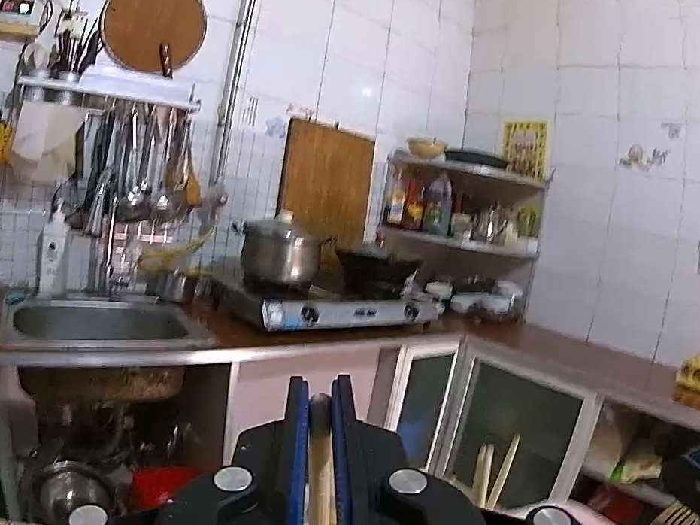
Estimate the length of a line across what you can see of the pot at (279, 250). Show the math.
Actual size ≈ 26.3 cm
Opposite edges: (240, 260), (326, 241)
Size in pixels = √((326 − 240)² + (260 − 241)²) = 88 px
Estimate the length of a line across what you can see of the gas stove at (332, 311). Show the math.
Actual size ≈ 72.2 cm
Opposite edges: (216, 301), (430, 321)
Size in pixels = √((430 − 216)² + (321 − 301)²) = 215 px
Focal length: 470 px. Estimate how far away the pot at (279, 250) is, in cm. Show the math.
Distance from the camera = focal length × actual size / size in pixels = 470 × 26.3 / 88 = 140.5 cm
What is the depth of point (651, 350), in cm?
151.8
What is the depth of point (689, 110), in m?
1.355
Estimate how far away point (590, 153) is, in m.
1.753
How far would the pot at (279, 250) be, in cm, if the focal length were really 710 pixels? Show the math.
Distance from the camera = focal length × actual size / size in pixels = 710 × 26.3 / 88 = 212.2 cm
